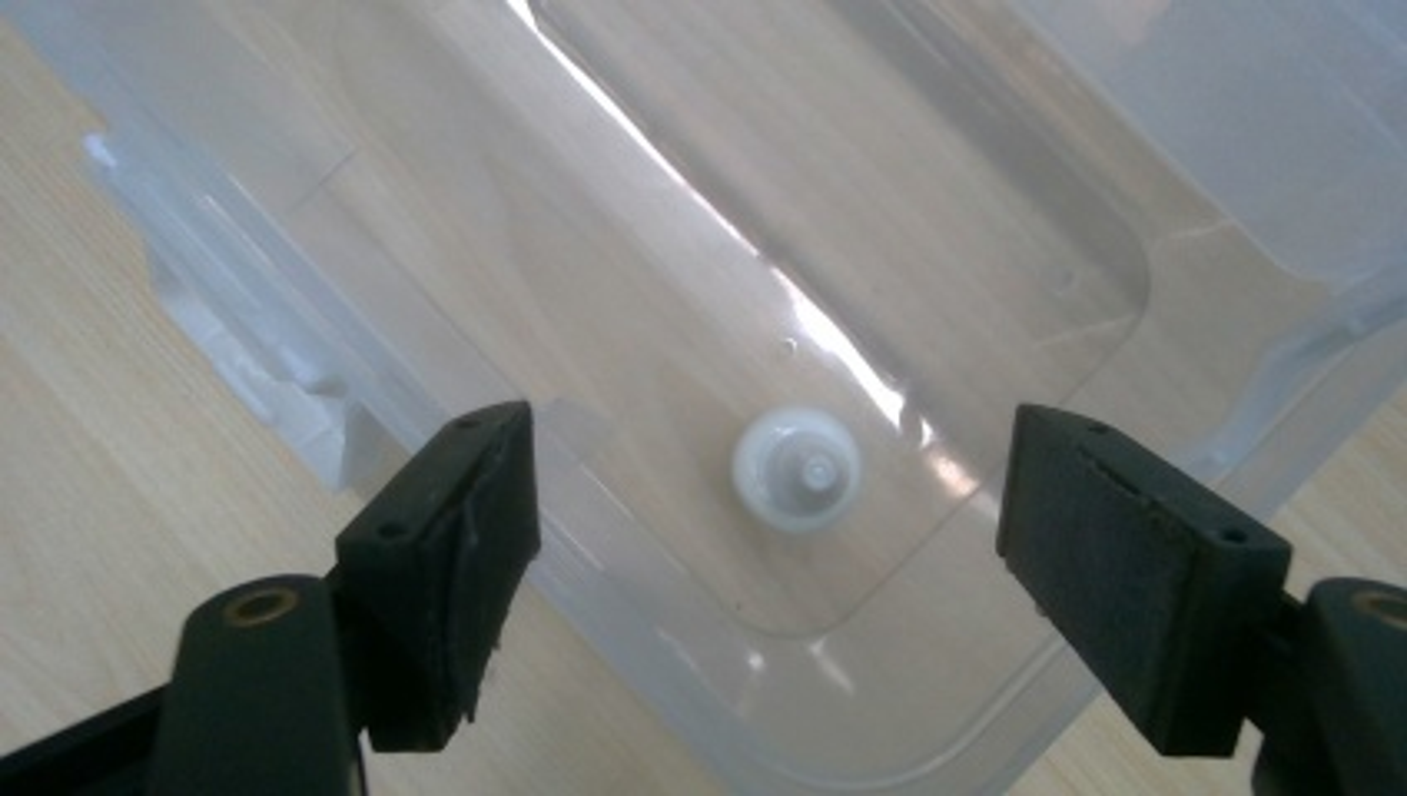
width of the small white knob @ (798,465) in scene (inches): 1.5
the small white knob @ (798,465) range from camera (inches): 8.8
